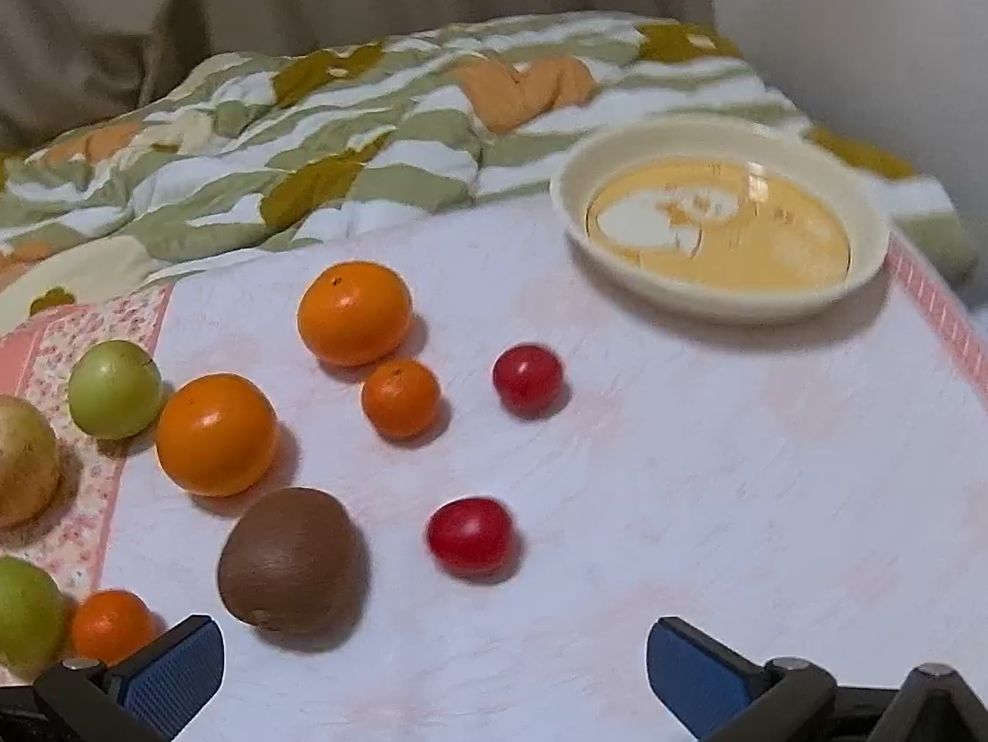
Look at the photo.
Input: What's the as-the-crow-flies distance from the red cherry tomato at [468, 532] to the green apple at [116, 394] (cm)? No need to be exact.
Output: The segment joining the red cherry tomato at [468, 532] and the green apple at [116, 394] has a length of 20 centimeters.
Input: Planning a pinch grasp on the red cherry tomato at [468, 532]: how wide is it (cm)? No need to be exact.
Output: A gripper closing on the red cherry tomato at [468, 532] needs an opening of about 3 centimeters.
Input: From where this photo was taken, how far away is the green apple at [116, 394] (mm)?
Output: Measured from the camera, the green apple at [116, 394] is 323 millimeters away.
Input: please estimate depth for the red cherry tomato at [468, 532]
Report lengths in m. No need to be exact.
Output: The camera is separated from the red cherry tomato at [468, 532] by 0.25 meters.
